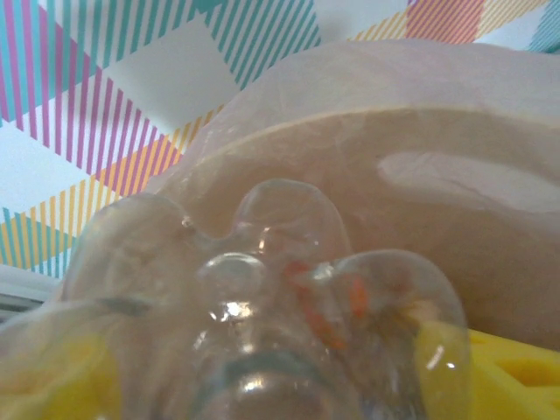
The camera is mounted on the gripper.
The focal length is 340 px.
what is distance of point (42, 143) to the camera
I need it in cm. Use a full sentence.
From where the picture was taken, point (42, 143) is about 30 cm away.

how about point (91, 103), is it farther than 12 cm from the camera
yes

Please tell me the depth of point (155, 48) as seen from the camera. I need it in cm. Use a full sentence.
From the lens, point (155, 48) is about 27 cm away.

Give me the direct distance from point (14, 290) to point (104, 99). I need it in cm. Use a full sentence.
The 3D distance between point (14, 290) and point (104, 99) comes to 35 cm.

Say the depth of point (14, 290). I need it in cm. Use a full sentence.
The estimated depth of point (14, 290) from the camera is 47 cm.

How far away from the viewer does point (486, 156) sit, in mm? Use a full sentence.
From the viewpoint of this photo, point (486, 156) is 123 mm away.

